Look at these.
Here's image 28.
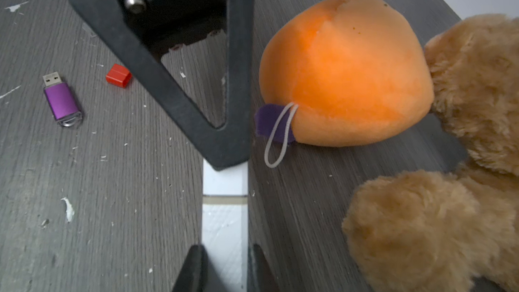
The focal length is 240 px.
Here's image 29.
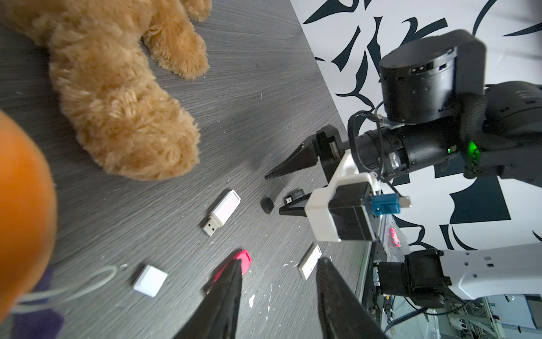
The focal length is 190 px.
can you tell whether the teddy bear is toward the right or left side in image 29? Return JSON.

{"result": "left"}

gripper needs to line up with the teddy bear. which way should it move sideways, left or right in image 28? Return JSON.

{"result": "right"}

